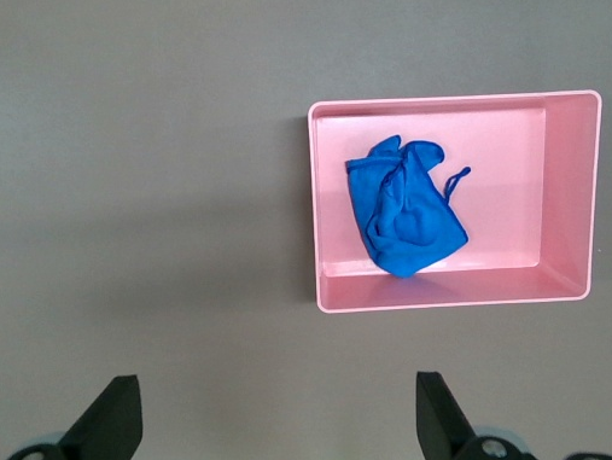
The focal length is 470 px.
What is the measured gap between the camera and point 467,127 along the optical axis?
0.592 metres

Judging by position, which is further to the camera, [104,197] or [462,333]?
[462,333]

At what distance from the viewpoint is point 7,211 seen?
2.041ft

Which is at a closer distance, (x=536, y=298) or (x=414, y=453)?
(x=536, y=298)

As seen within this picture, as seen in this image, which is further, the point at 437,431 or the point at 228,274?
the point at 228,274

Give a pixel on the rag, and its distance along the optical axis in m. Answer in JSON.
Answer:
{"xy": [406, 216], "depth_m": 0.588}

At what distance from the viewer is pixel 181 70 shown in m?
0.580

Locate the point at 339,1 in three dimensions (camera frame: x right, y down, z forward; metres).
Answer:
(0.041, -0.280, 0.559)

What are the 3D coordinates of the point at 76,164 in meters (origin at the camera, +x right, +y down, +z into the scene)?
(-0.300, -0.086, 0.608)

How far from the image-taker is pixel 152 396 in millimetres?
681

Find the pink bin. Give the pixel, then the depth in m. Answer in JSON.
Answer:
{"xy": [450, 296], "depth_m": 0.566}

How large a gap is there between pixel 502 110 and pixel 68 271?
2.017 ft

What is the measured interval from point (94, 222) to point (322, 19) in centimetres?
39.7

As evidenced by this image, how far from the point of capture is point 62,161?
1.991 feet

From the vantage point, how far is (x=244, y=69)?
0.579 meters

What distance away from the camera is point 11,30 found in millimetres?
570

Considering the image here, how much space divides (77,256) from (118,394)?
1.835ft

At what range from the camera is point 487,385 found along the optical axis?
0.674 m

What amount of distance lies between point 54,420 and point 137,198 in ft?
1.180
